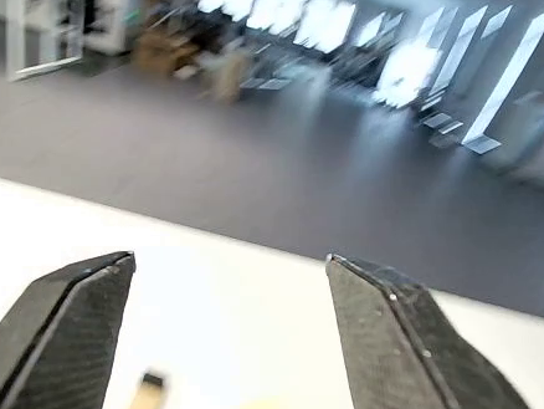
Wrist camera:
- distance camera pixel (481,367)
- Its depth is about 5.8 cm.
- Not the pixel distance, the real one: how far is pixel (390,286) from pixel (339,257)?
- That's roughly 2.1 cm.
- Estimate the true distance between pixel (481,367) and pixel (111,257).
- Roughly 7.7 cm in a straight line.
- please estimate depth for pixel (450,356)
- About 5.8 cm from the camera.
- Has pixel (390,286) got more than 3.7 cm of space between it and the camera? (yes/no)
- Yes
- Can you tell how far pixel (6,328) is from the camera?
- That's 5.6 cm.
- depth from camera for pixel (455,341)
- 6.2 cm.
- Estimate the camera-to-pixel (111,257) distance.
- Somewhere near 8.6 cm.
